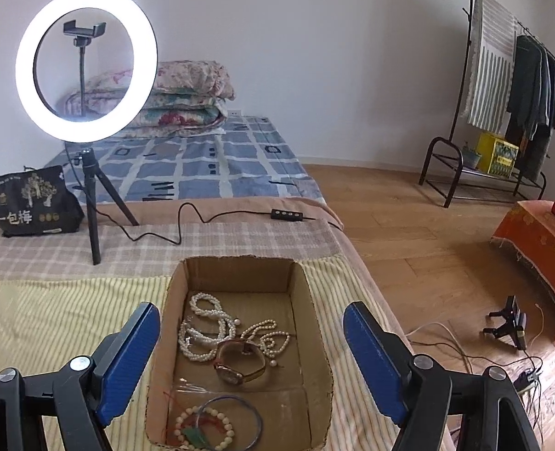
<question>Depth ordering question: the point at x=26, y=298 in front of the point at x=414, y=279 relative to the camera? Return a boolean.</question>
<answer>True</answer>
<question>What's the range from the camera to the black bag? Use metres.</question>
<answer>About 0.424m</answer>
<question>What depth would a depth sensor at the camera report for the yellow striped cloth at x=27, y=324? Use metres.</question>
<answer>About 0.281m</answer>
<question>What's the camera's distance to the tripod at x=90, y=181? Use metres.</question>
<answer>About 0.407m</answer>
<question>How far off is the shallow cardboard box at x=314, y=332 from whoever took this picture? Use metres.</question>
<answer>About 0.306m</answer>
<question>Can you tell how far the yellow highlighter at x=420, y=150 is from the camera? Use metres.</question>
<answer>No yellow highlighter in view</answer>
